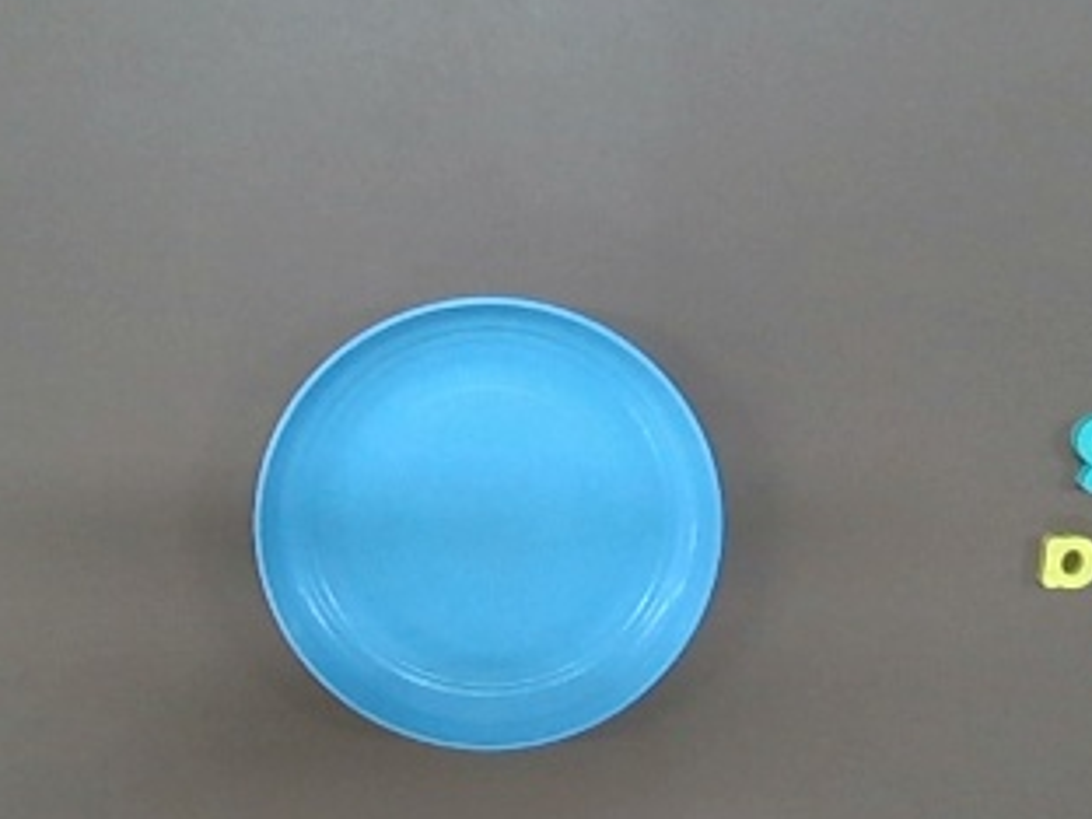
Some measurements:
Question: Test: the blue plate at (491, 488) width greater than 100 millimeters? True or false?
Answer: True

